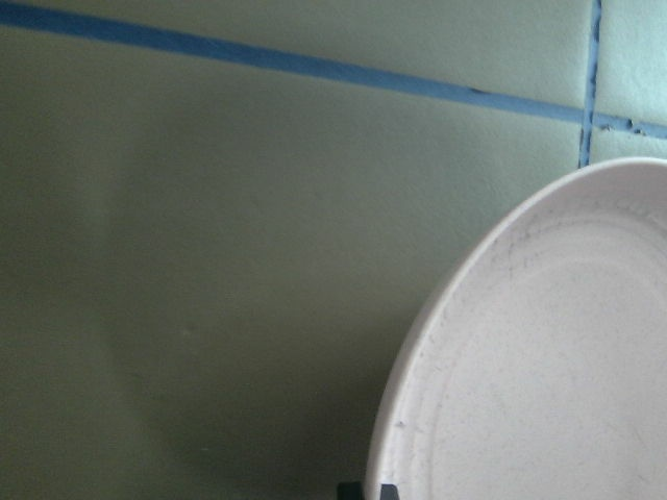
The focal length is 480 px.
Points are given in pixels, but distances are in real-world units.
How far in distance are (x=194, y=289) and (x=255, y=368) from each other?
0.051 m

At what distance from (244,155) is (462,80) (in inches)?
5.50

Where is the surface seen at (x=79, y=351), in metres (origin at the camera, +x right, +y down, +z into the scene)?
(-0.110, 0.043, 0.209)

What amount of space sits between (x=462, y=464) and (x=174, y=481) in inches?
5.30

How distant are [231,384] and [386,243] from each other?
0.111 m

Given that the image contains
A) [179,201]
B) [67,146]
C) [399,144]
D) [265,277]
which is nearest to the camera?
[67,146]

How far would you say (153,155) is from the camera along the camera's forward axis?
0.216 meters

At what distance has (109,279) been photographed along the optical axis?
0.212 meters

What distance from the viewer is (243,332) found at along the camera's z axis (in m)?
0.240

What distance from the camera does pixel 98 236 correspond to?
20.9 centimetres

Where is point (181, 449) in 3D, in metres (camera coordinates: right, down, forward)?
(-0.072, 0.094, 0.231)

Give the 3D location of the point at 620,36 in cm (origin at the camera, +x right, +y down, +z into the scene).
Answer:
(20.2, -15.2, 34.0)

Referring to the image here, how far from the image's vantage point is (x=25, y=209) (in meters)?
0.197

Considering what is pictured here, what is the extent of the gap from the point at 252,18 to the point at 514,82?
6.56 inches

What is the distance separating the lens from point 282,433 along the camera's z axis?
0.252 m

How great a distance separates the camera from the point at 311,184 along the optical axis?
249 mm

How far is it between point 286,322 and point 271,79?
12.1 cm

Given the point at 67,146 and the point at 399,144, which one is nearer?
the point at 67,146

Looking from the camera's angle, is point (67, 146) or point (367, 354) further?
point (367, 354)

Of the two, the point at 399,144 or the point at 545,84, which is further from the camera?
the point at 545,84

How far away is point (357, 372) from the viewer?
0.269m

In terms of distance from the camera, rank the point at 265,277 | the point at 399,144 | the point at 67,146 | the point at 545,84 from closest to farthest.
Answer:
the point at 67,146
the point at 265,277
the point at 399,144
the point at 545,84

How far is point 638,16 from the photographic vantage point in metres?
0.346
